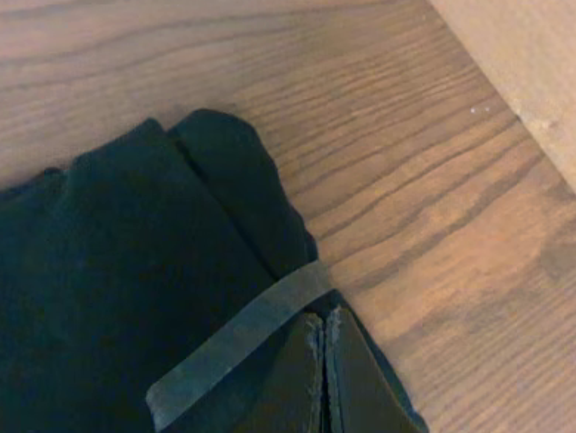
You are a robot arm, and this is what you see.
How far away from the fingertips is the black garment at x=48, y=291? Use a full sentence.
Measured from the fingertips, the black garment is 0.104 meters away.
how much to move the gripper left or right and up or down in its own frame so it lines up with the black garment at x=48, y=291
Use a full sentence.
The gripper should go 0.088 meters to the left and 0.026 meters down.
